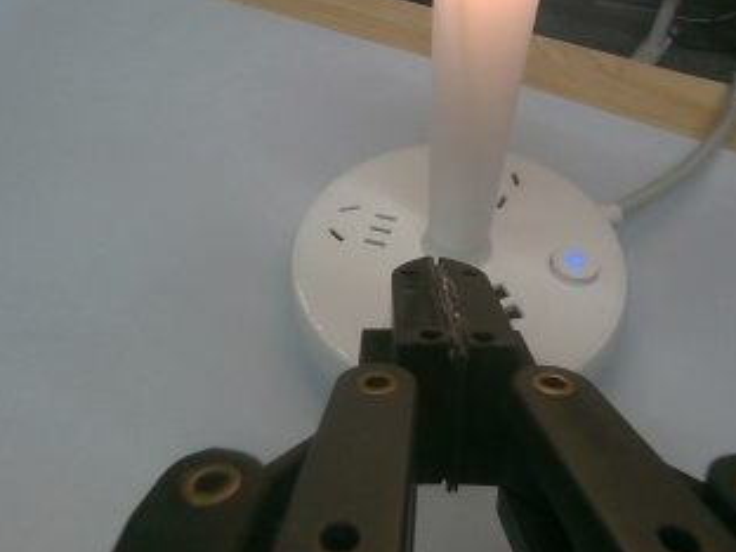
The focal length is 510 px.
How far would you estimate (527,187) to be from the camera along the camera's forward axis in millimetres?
193

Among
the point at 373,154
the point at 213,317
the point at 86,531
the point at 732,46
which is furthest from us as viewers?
the point at 732,46

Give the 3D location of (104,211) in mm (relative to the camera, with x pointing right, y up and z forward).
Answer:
(-120, 30, 236)

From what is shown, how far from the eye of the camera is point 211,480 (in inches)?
2.31

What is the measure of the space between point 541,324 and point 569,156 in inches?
4.96

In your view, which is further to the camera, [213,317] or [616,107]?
[616,107]

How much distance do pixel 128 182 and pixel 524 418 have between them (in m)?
0.234

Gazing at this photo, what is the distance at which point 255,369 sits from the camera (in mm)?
184

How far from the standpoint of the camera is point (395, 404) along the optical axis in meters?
0.067

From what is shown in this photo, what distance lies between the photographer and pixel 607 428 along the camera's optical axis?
0.062 meters

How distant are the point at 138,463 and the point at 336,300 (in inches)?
3.22

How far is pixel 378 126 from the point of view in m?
0.267

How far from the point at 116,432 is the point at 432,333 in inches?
5.47

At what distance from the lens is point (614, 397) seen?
17.2 cm

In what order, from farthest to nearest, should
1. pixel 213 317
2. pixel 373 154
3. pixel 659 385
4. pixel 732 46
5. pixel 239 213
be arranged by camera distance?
pixel 732 46, pixel 373 154, pixel 239 213, pixel 213 317, pixel 659 385

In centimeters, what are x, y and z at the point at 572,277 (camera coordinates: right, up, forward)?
(6.6, 0.0, 16.4)

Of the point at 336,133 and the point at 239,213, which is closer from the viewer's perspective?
the point at 239,213

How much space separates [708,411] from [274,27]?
12.58 inches

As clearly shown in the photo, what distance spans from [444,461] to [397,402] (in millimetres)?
19

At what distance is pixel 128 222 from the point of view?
0.758 ft

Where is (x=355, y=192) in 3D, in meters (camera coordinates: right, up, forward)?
(-0.005, 0.032, 0.195)

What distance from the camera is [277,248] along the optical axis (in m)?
0.218
